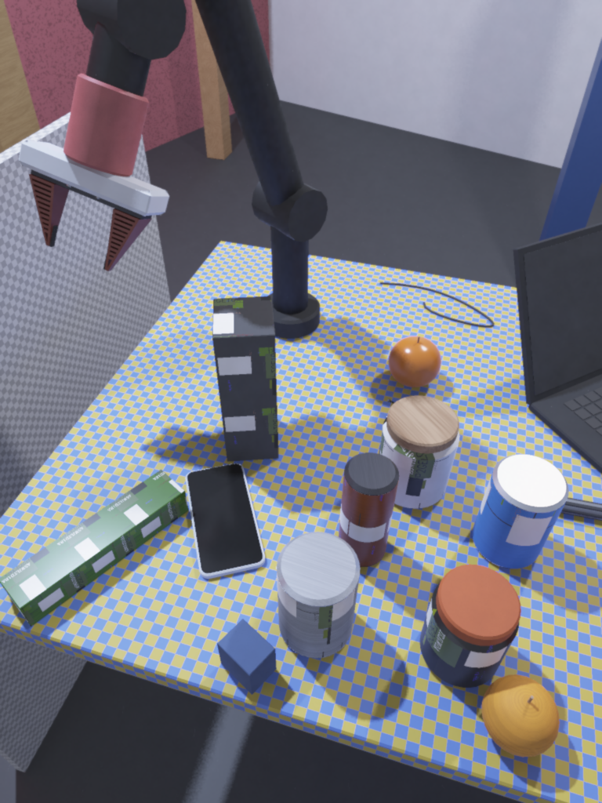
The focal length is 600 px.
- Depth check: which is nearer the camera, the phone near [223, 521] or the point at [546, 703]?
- the point at [546, 703]
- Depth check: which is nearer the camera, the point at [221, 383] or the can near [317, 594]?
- the can near [317, 594]
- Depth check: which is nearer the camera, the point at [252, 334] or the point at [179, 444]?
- the point at [252, 334]
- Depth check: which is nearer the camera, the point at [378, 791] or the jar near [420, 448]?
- the jar near [420, 448]
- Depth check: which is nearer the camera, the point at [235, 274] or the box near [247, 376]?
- the box near [247, 376]
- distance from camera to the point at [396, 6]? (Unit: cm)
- ~319.0 cm
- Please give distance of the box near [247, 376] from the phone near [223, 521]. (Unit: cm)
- ~16.8 cm
